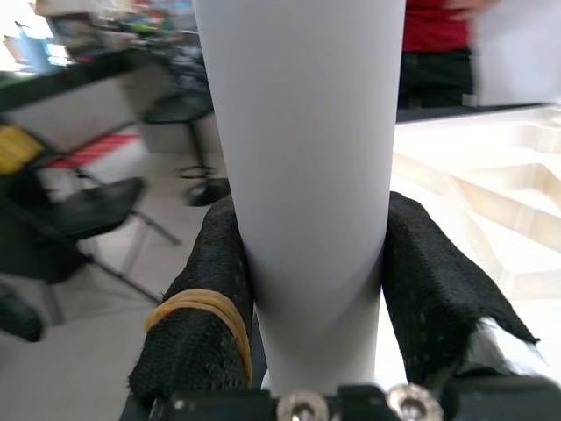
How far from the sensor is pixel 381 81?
6.0 cm

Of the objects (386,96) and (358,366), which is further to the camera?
(358,366)

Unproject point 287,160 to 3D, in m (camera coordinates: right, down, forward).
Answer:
(0.001, -0.008, 0.062)

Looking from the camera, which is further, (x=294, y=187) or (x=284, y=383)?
(x=284, y=383)

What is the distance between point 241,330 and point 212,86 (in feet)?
0.147

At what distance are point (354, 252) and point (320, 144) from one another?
2.4cm

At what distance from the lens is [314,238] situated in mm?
68

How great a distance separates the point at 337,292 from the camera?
76 millimetres

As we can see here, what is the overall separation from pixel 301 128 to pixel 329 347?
0.178 feet

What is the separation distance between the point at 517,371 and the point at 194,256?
2.45 inches

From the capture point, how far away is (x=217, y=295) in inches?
2.44

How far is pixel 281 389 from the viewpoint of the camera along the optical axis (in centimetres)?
10.1

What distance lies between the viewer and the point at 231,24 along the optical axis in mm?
55

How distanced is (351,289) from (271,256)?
0.020 m

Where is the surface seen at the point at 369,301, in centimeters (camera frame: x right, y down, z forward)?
(2.0, 2.2, 8.2)

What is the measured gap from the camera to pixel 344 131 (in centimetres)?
6.0

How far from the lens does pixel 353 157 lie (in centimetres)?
6.3

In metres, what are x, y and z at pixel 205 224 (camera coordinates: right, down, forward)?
(-0.018, 0.004, 0.083)

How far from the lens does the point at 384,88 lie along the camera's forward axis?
61 millimetres

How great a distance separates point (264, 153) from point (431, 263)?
36 mm
